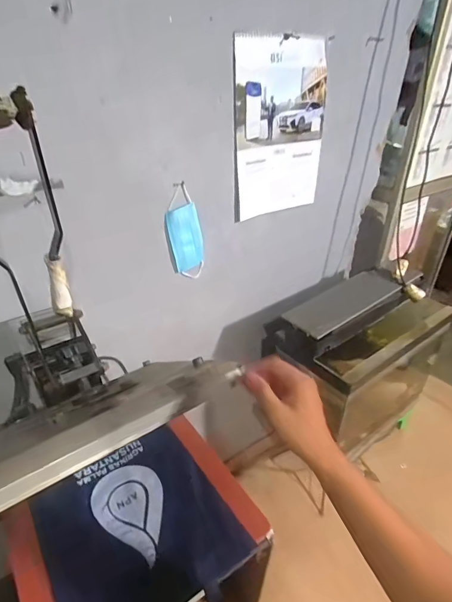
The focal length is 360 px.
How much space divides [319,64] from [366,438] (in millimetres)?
1263

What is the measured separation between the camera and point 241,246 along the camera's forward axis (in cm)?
170.0

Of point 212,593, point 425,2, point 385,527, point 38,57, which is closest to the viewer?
point 385,527

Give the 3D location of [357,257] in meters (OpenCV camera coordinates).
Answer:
(0.611, -0.191, 1.709)

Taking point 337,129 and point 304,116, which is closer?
point 304,116

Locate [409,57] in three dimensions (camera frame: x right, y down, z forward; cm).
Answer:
(59.3, -77.4, 126.1)

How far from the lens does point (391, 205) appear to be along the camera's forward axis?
4.921 feet

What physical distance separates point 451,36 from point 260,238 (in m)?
0.887

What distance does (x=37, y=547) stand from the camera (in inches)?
22.16

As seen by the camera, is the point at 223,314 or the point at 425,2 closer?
the point at 425,2

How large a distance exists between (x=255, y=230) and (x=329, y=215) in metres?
0.332

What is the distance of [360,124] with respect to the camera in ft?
4.219

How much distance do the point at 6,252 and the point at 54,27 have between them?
1.351 feet

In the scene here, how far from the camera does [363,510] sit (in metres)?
0.367

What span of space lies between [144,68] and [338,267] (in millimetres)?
1039

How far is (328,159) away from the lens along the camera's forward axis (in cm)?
135.8

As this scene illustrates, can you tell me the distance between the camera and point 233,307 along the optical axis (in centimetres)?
182.4

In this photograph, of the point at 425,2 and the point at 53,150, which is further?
the point at 425,2

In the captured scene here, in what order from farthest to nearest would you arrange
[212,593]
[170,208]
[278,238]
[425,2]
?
[278,238], [425,2], [170,208], [212,593]

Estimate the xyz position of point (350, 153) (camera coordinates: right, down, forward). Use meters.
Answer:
(0.433, -0.500, 1.317)

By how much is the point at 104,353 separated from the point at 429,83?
1375mm

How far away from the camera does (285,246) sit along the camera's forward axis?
1629mm

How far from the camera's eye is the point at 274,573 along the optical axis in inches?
51.26
